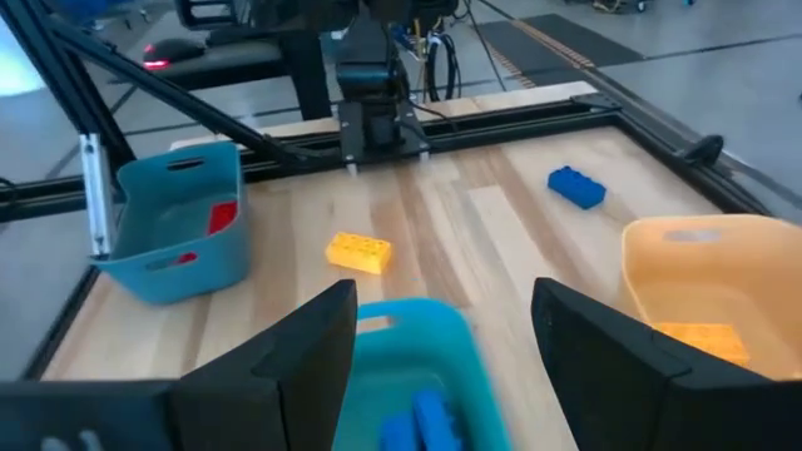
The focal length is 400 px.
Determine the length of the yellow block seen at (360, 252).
Somewhere around 6.9 cm.
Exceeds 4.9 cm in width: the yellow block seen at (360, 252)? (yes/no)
no
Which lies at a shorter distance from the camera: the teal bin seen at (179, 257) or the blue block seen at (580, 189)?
It looks like the teal bin is nearer.
